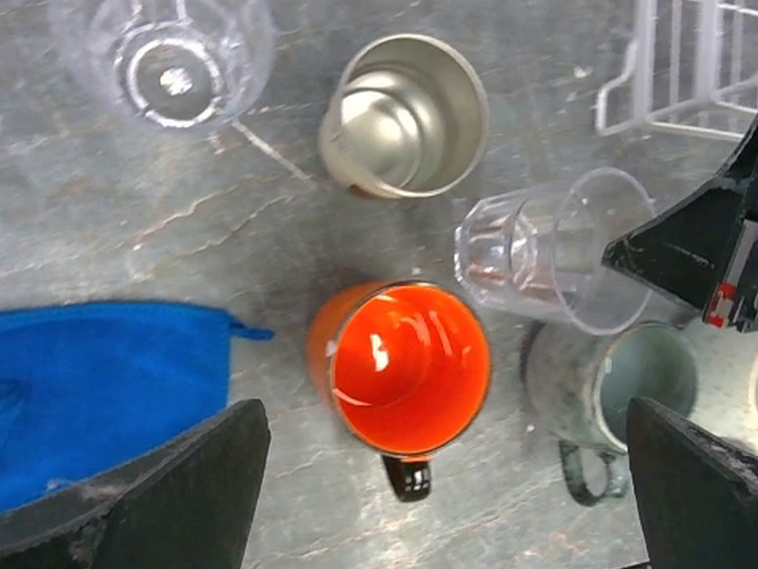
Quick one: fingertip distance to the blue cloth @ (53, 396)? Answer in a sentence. The gap is 27.0cm.
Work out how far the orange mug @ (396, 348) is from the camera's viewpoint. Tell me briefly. About 38.5cm from the camera.
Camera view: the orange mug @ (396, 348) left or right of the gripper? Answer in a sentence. For the orange mug @ (396, 348), it's left.
